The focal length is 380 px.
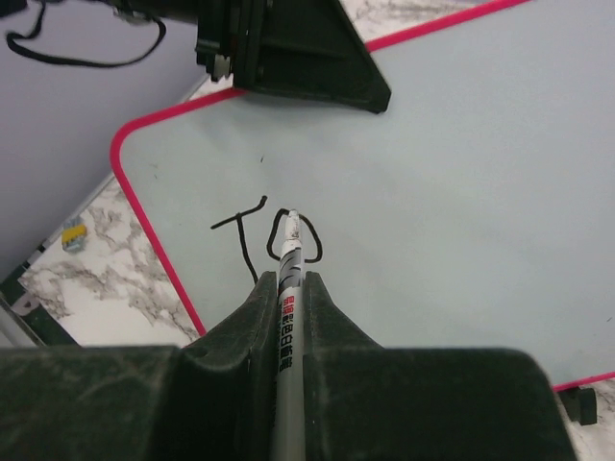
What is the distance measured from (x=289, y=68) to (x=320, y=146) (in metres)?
0.050

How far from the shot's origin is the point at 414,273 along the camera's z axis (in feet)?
0.859

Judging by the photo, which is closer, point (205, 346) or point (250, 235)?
point (205, 346)

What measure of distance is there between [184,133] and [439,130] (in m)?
0.151

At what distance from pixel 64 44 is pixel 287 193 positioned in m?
0.455

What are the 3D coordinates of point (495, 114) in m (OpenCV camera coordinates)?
(0.110, -0.070, 0.222)

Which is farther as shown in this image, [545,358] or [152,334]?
[152,334]

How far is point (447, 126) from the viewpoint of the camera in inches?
8.79

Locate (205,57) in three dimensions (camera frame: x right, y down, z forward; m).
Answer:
(-0.046, -0.077, 0.164)

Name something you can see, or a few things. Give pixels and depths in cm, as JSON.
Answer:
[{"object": "grey marker", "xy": [288, 288], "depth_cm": 12.6}]

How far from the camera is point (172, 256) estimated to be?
24.8cm

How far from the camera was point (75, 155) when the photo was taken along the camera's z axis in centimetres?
55.9

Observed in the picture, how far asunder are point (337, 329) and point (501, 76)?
0.644 ft

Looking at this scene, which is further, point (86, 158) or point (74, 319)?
point (86, 158)

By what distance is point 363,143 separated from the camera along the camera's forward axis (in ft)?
0.736

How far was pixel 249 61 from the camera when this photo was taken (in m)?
0.174

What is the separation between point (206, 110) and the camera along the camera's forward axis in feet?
0.699

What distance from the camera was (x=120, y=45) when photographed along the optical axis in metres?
0.542
